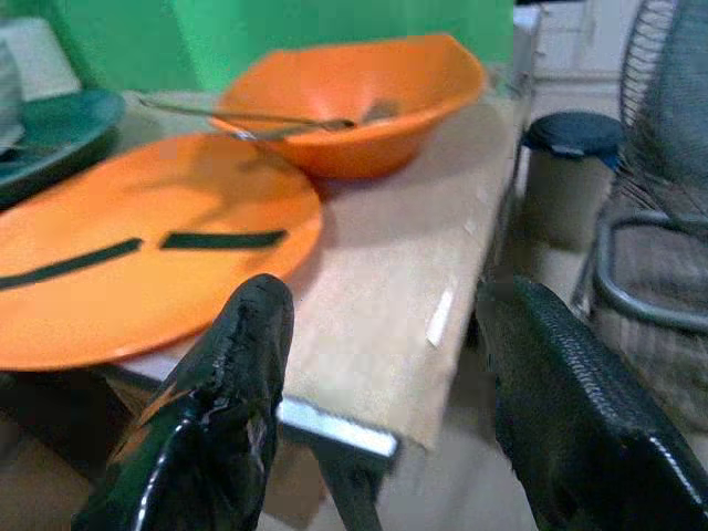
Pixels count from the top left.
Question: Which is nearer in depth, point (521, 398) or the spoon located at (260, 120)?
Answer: Point (521, 398), it seems.

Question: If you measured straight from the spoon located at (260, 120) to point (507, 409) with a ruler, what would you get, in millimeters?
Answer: 284 mm

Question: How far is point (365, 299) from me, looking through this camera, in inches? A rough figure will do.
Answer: Depth: 9 in.

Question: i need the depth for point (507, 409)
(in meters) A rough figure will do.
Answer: Maybe 0.08 m.

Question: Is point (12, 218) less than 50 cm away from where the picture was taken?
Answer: Yes.

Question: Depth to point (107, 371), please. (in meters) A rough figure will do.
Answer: Maybe 0.22 m.

